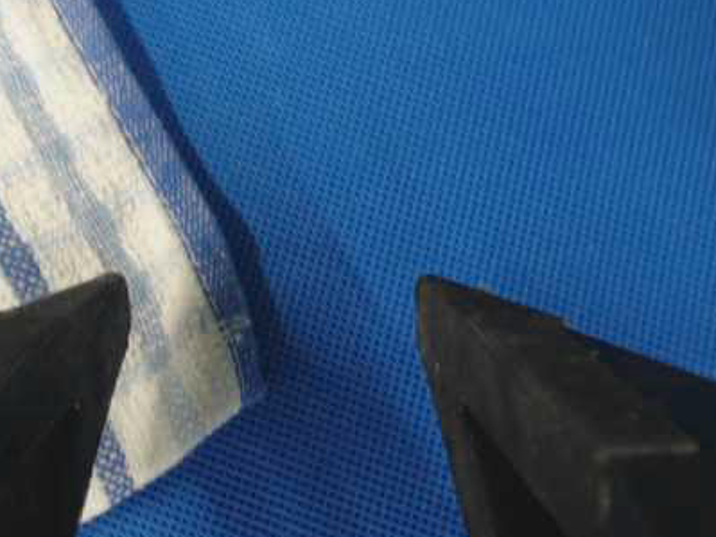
Operator: Let me know the depth of the spot at pixel 436,376.
Robot: 14.6 centimeters.
Operator: does the spot at pixel 203,112 sit further than 8 centimeters away from the lens
Robot: Yep.
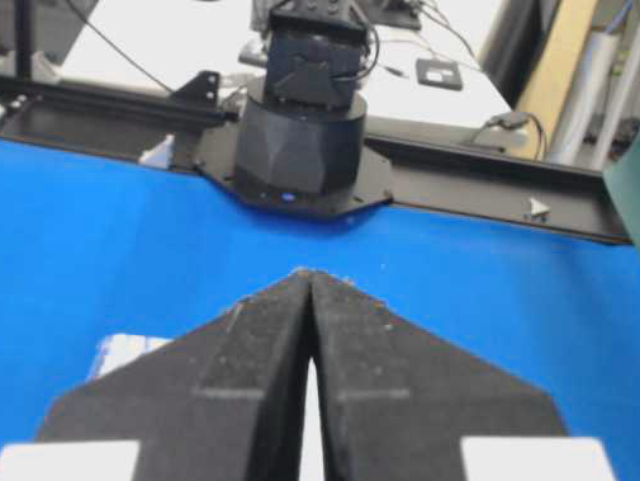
Operator: Let me know the depth of the spot at pixel 416,50.
Robot: 139.8 centimeters.
Operator: does the spot at pixel 228,250 sit further than 32 centimeters away from the lens
Robot: Yep.
